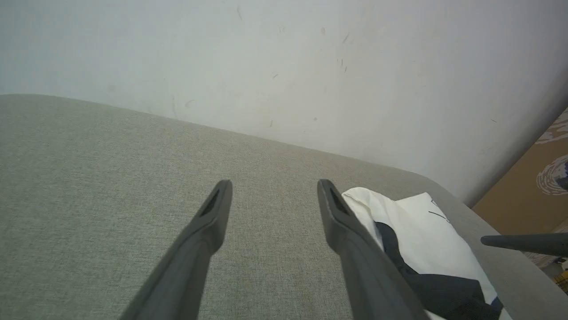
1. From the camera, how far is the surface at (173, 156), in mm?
312
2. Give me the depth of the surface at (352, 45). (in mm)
567
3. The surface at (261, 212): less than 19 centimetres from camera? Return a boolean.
False
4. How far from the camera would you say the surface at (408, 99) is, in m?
0.681
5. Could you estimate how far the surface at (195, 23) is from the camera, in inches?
19.2
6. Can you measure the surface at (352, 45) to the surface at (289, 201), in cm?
47.1
